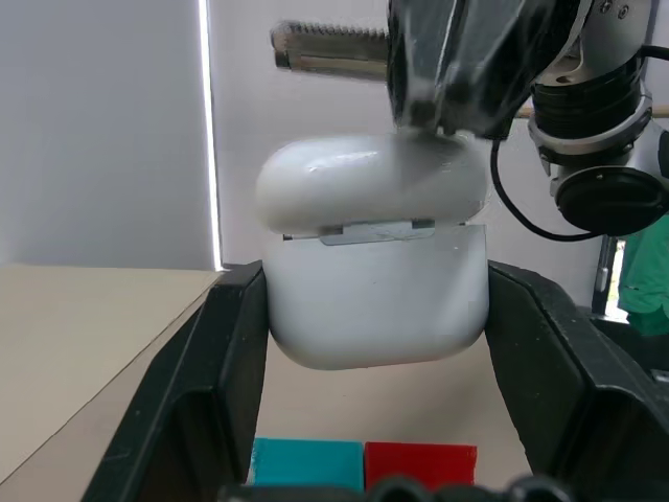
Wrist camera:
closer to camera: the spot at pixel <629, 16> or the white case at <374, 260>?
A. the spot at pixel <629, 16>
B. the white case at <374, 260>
B
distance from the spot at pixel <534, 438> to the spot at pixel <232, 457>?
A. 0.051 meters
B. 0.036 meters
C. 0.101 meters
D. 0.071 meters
A
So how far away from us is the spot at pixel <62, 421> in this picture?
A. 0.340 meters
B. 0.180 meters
A
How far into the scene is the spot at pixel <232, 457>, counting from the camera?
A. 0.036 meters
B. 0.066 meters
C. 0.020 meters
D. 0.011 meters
B
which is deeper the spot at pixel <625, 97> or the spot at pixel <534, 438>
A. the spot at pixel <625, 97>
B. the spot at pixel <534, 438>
A
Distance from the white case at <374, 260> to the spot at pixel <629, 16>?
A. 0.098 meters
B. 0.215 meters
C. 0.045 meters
B
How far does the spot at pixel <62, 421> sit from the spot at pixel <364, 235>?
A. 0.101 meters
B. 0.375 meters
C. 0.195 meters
B
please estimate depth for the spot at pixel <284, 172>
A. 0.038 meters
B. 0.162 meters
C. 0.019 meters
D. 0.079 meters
D
